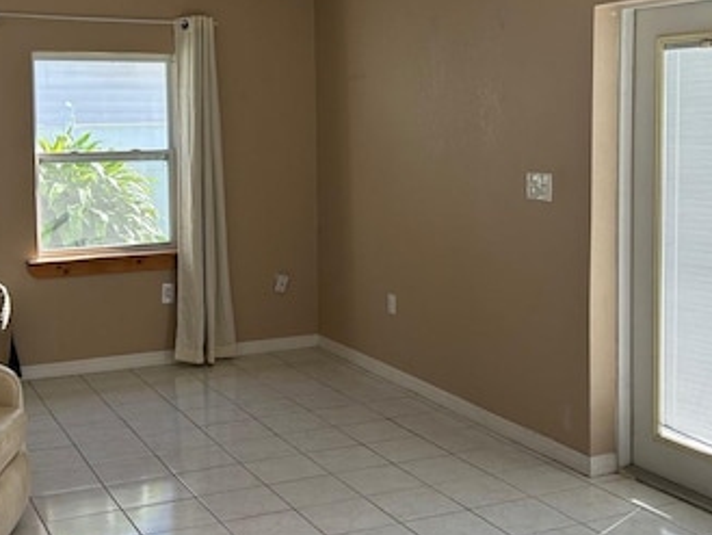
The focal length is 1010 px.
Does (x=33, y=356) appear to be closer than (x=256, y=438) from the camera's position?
No

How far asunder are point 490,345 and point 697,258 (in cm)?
125

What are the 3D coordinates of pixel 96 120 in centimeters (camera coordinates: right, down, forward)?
(-154, -87, 591)

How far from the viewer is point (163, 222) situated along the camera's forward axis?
20.4 ft

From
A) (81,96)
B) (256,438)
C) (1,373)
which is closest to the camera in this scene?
(1,373)

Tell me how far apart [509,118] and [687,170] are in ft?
3.17

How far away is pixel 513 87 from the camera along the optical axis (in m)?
4.67

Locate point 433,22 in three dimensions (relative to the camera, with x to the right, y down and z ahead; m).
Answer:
(0.41, -1.28, 5.22)

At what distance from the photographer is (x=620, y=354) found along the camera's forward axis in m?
4.40

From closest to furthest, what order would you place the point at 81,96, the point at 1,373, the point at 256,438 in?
the point at 1,373 < the point at 256,438 < the point at 81,96

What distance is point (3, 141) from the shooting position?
5.62 metres

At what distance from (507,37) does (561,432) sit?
1803 mm

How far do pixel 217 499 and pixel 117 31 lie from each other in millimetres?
3001

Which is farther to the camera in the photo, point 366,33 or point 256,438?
point 366,33

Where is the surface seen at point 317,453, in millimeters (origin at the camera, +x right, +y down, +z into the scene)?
(-178, 838, 4675)

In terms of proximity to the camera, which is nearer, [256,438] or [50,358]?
[256,438]

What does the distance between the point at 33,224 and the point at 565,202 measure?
307 centimetres

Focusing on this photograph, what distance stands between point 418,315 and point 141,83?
2.17 meters

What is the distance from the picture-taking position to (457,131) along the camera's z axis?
5103 mm

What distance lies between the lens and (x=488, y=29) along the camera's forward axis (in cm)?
480

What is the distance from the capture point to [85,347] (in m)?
6.03

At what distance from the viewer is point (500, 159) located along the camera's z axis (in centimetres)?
480

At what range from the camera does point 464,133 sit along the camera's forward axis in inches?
199
